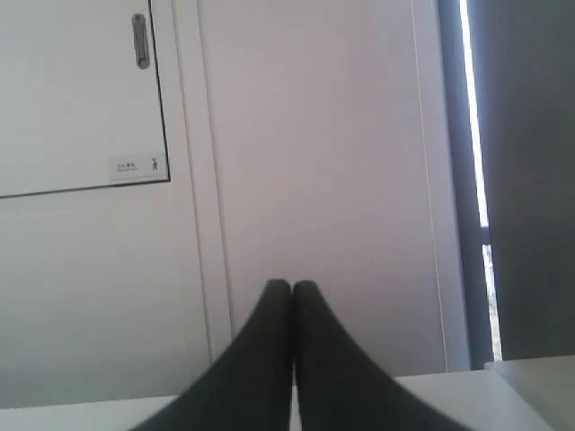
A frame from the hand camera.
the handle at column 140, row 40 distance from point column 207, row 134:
11.2 in
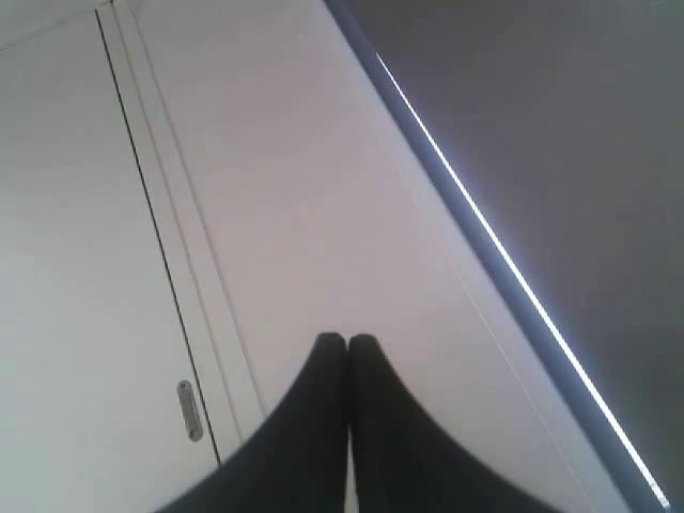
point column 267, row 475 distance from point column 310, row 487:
0.2 in
